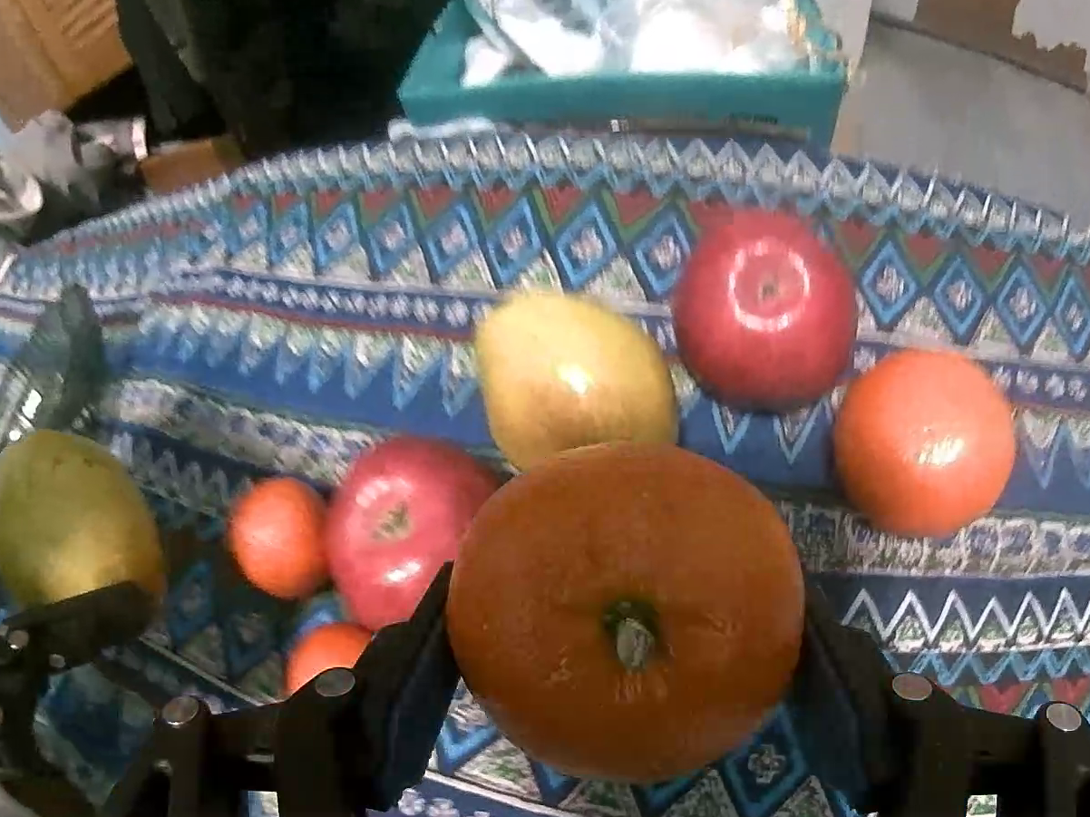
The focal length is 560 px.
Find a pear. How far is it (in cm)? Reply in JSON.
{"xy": [573, 374], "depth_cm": 16.4}
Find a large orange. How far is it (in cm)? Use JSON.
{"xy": [624, 610], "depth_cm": 8.1}
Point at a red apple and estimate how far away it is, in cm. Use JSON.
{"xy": [764, 304], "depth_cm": 17.7}
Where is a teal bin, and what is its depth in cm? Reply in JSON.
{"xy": [800, 99], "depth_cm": 34.7}
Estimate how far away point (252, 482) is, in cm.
21.6
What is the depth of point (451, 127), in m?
0.381
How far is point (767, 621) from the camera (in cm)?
8.5
